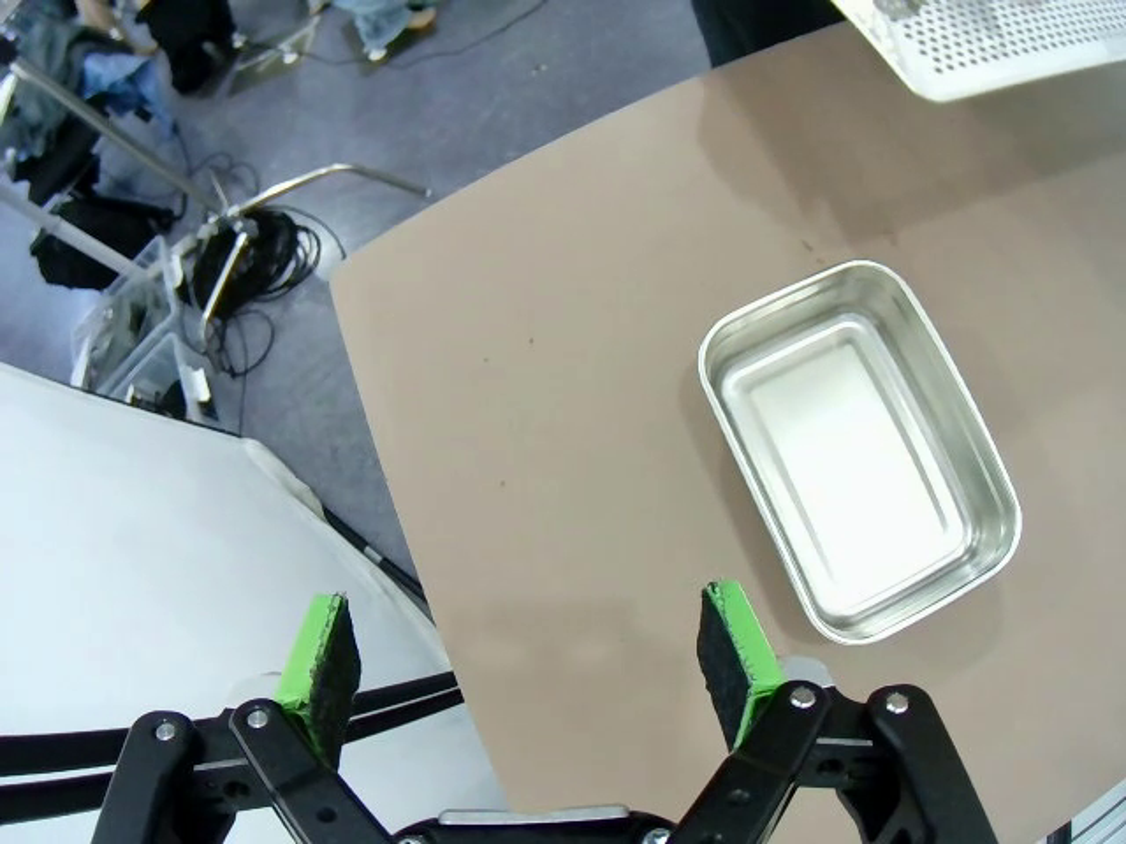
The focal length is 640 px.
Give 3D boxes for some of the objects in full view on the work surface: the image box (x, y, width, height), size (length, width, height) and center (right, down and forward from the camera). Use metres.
1. silver metal tray: [698, 262, 322, 382]; [0.197, 0.131, 0.042]; [0.166, 0.013, 0.325] m

